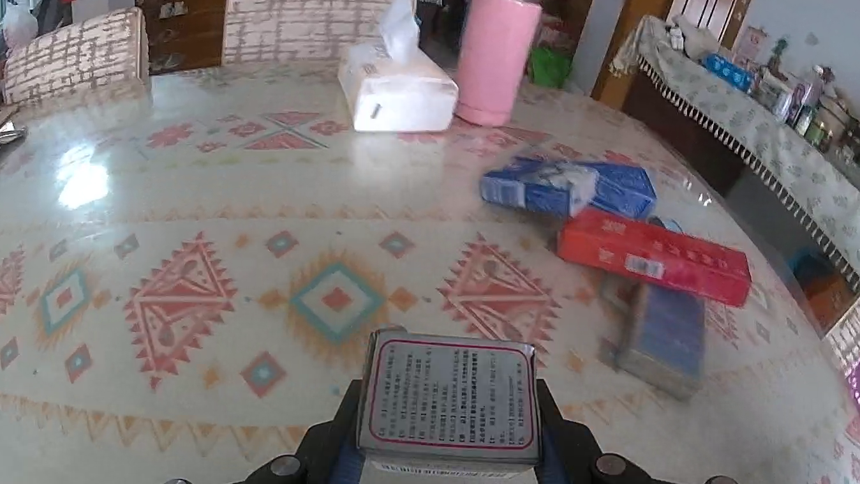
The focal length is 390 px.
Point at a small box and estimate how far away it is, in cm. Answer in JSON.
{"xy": [450, 395], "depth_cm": 9.9}
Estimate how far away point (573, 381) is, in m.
0.20
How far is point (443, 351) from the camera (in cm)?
10.7
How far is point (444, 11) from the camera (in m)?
3.62
